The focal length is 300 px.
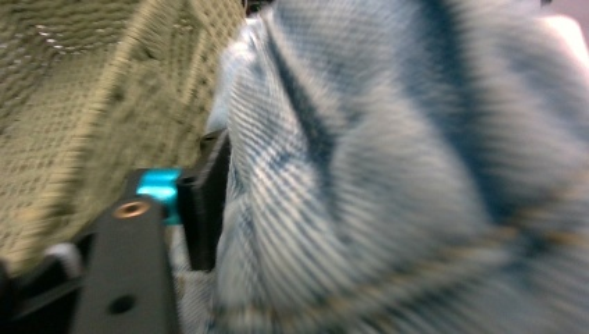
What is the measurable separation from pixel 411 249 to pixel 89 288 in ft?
0.19

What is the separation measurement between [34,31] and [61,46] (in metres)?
0.03

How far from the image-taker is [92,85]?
355mm

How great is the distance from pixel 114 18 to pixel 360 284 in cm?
43.4

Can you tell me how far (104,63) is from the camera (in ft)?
1.25

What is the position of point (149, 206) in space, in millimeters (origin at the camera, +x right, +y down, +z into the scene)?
(-34, 10, 72)

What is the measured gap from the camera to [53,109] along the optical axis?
339 mm

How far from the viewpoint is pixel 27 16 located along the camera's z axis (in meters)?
0.35

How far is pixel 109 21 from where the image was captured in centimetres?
36.5

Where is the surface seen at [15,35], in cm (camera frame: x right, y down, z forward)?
(-31.8, -15.0, 34.5)

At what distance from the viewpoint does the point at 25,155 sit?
11.74 inches

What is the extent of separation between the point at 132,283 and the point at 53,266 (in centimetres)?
2.0

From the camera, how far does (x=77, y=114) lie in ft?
1.06

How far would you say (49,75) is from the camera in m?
0.39

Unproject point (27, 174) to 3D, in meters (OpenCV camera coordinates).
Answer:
(-0.250, 0.008, 0.281)

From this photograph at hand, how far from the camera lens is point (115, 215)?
68mm
